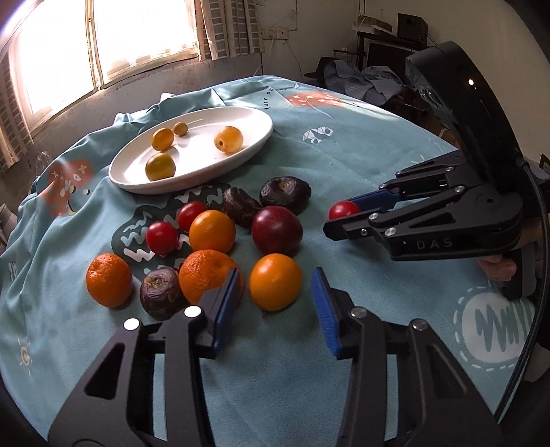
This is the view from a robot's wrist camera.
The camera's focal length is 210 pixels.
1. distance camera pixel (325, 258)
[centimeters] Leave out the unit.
16.7
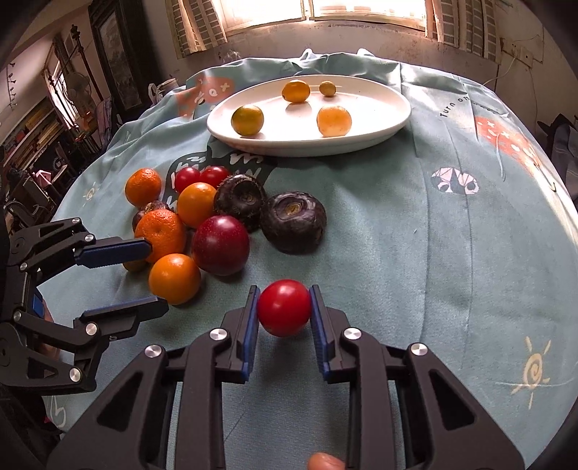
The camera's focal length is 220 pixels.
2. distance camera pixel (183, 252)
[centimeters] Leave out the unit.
16.7
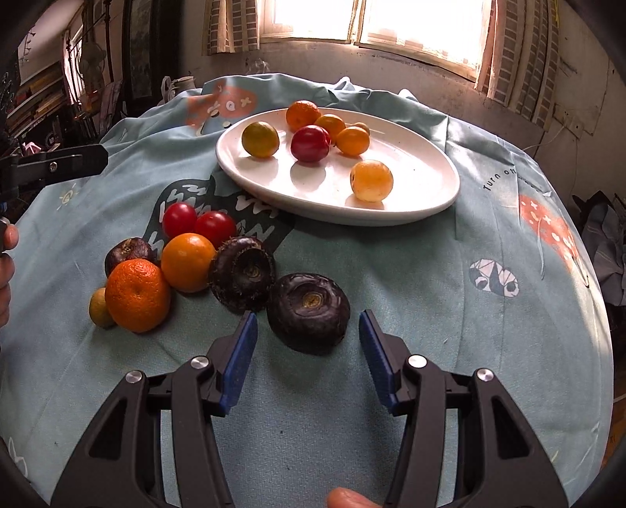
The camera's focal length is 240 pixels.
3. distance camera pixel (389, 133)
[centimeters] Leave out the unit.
29.5
